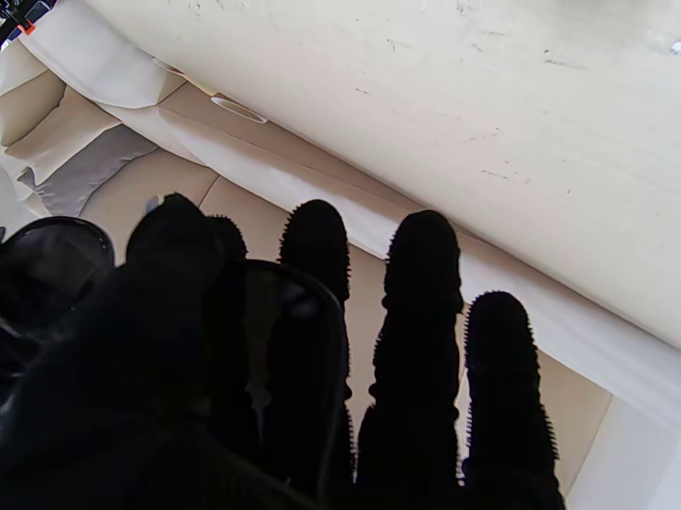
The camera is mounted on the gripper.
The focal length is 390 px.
Range to the spot at pixel (263, 36)?
1: 362 millimetres
2: 1443 millimetres
3: 723 millimetres
4: 2880 millimetres
1

Range to the spot at pixel (98, 152)?
1: 625 millimetres
2: 353 millimetres
1

Range to the spot at pixel (336, 36)?
1: 473 millimetres
2: 286 millimetres
2

Range to the spot at pixel (679, 149)?
1: 38 millimetres
2: 183 millimetres
3: 84 millimetres
2

Range to the spot at pixel (50, 183)?
1: 615 millimetres
2: 1443 millimetres
3: 942 millimetres
1

Range to the spot at pixel (137, 83)?
1: 4486 millimetres
2: 2374 millimetres
3: 1257 millimetres
4: 665 millimetres
4

Depth to the spot at pixel (393, 64), please.
1: 271 millimetres
2: 457 millimetres
1

what's the real distance the spot at pixel (263, 36) to the spot at pixel (137, 83)
1: 206 millimetres
2: 427 millimetres
3: 297 millimetres
2

